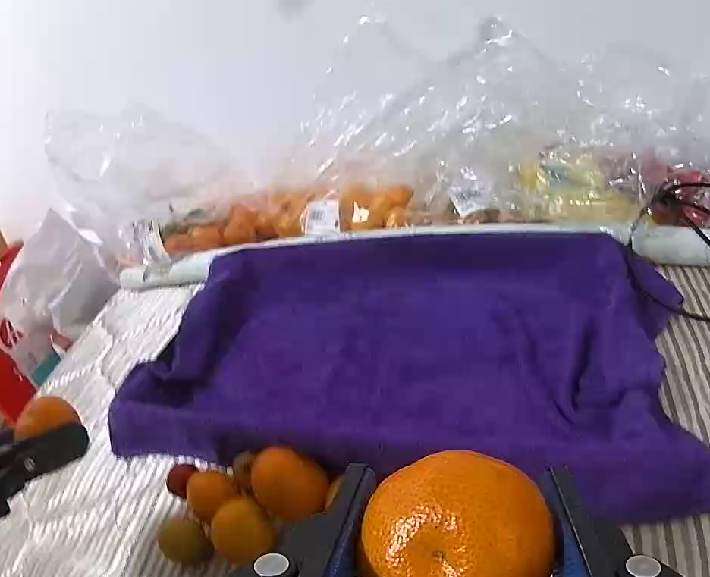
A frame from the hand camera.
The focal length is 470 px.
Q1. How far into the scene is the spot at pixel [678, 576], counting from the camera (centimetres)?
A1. About 5.4 cm.

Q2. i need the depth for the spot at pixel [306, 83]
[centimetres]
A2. About 50.5 cm.

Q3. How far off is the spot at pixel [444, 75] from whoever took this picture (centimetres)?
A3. About 44.2 cm.

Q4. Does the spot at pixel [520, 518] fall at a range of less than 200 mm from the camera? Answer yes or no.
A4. Yes.

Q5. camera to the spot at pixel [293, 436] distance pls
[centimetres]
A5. About 23.4 cm.

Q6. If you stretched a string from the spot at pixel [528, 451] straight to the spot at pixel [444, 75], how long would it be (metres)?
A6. About 0.391 m.

